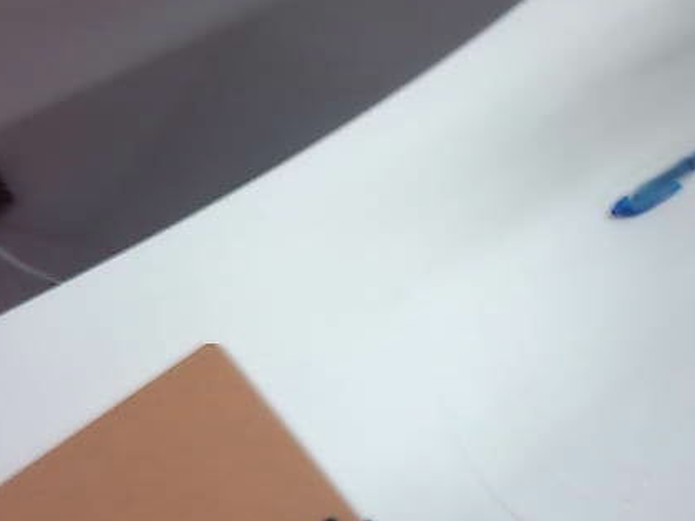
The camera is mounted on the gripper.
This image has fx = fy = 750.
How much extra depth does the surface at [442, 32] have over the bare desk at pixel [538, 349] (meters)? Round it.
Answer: 0.70 m
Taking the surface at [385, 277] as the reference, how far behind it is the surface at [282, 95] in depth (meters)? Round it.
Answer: 0.57 m
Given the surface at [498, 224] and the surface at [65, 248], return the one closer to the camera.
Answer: The surface at [498, 224]
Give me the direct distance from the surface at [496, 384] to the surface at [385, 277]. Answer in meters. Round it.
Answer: 0.08 m
